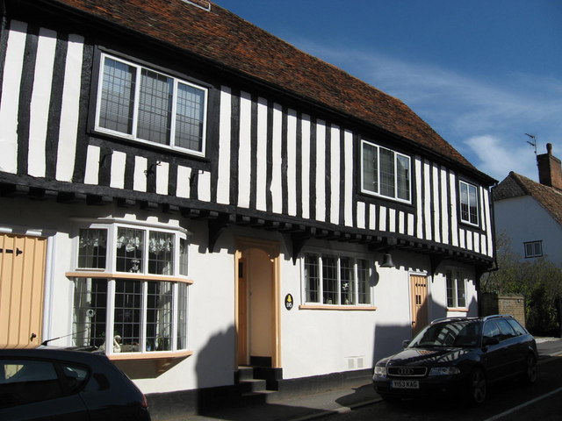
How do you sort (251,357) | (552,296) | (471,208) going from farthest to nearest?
(552,296) → (471,208) → (251,357)

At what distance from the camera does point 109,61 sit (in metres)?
8.84

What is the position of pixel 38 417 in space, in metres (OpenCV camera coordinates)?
(-1.84, 1.57, 4.25)

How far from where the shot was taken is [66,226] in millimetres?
8305

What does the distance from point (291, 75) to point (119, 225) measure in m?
6.10

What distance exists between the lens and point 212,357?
9.75 metres

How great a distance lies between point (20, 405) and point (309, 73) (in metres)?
11.6

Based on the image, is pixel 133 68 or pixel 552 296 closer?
pixel 133 68

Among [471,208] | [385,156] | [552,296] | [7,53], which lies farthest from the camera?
[552,296]

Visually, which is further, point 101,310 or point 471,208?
point 471,208

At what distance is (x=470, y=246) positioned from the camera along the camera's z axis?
16406 mm

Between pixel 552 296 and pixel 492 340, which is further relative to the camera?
pixel 552 296

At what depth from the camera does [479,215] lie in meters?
17.2

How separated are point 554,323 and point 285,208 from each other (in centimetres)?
1786

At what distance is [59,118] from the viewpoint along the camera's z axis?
809 cm

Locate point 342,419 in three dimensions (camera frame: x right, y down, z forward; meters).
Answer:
(0.98, 3.32, 8.90)

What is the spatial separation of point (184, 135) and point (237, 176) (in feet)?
4.04

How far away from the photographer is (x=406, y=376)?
9266 millimetres

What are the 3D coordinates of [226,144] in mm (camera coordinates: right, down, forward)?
(-985, -1210, 10234)

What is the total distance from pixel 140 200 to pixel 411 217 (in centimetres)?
786

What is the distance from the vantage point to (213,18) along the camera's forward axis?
13.1 meters

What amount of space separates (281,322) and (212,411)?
226cm

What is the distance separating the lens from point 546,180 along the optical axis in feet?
114
